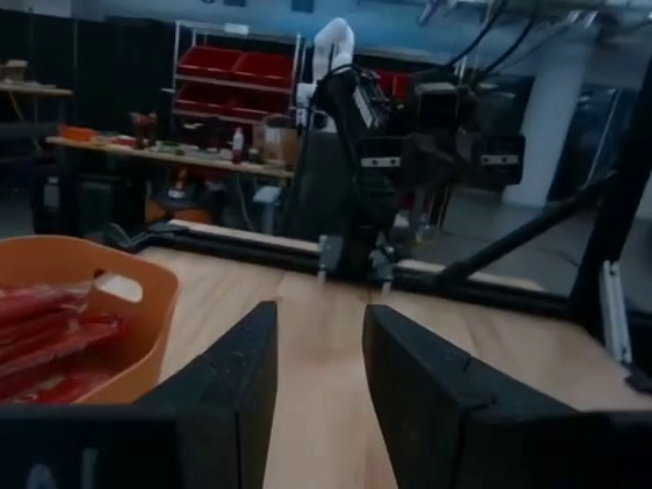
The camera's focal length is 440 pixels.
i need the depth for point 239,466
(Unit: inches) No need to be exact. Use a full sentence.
Point 239,466 is at a depth of 2in.
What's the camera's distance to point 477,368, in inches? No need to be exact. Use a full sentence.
From the viewpoint of this photo, point 477,368 is 3in away.
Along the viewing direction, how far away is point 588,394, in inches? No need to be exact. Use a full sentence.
Judging by eye, point 588,394 is 21in from the camera.
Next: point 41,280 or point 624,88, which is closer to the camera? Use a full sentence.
From the camera's viewpoint, the closer of point 41,280 and point 624,88 is point 41,280.
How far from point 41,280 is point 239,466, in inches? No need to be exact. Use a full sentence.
Point 239,466 and point 41,280 sit about 16in from each other.
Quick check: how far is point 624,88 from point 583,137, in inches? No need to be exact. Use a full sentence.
The Euclidean distance from point 624,88 to point 583,137 measures 24in.
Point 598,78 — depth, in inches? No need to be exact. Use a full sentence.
The estimated depth of point 598,78 from the camera is 183in.
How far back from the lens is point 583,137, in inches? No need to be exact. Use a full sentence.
The distance from the camera to point 583,137 comes out to 186in.
